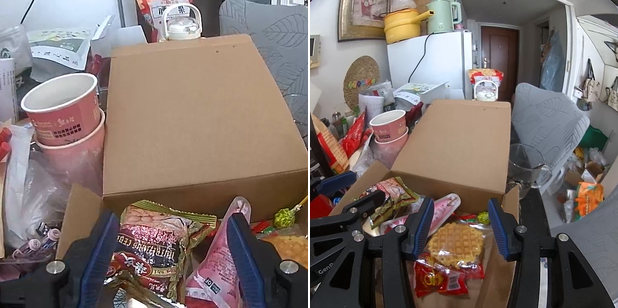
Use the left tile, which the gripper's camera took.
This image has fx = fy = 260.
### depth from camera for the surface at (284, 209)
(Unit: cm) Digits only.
28.3

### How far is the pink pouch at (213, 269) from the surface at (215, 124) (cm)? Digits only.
16.1

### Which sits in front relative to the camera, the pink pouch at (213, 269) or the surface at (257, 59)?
pink pouch at (213, 269)

